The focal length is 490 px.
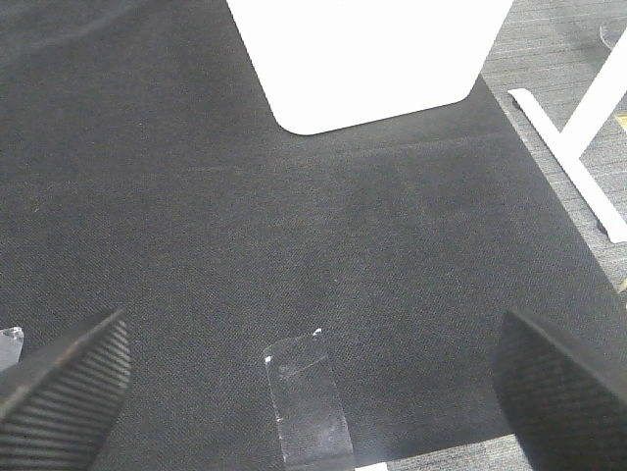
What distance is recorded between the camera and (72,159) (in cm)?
41.1

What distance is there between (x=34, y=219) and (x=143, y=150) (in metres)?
0.10

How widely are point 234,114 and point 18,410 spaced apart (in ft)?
1.30

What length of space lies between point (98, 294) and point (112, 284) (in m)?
0.01

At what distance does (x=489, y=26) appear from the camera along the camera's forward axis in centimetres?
37.0

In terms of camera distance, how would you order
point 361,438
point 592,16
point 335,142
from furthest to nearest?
point 592,16
point 335,142
point 361,438

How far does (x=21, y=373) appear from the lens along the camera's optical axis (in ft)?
0.25

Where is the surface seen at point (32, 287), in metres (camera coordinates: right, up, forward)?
(-0.198, -0.048, 0.348)

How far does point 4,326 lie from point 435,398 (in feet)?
0.95

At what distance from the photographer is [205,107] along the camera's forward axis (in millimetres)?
452

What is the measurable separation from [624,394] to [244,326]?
285 mm

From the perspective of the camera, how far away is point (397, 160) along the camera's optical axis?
426mm

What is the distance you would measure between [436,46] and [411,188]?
0.367ft

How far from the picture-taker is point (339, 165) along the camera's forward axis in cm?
42.1

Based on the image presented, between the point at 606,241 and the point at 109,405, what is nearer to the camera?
the point at 109,405

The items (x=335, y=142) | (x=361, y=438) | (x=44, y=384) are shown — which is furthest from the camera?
(x=335, y=142)

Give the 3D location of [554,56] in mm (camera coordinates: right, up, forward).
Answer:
(701, 471, 1439)

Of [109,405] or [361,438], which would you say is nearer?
[109,405]

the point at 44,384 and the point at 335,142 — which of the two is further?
the point at 335,142

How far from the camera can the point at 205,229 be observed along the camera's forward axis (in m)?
0.38

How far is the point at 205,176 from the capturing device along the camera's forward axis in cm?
40.9

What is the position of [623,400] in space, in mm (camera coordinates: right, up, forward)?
(47, -27, 74)

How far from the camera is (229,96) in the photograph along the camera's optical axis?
1.513 ft
